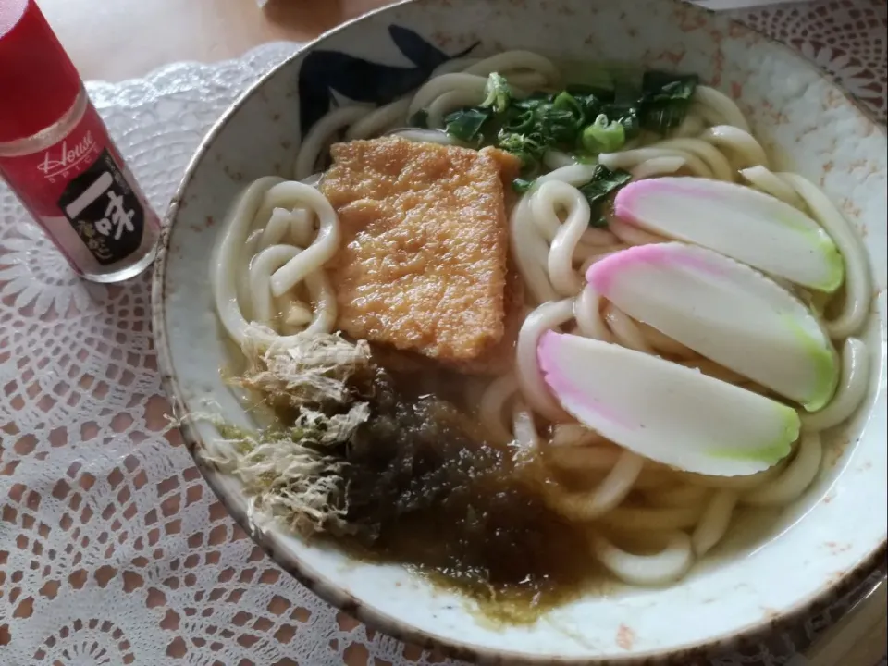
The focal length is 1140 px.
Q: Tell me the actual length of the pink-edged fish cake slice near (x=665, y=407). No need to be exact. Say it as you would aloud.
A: sixty-one millimetres
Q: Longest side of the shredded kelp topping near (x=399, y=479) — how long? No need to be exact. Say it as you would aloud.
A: ninety millimetres
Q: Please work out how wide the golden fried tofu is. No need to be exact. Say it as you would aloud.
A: forty-six millimetres
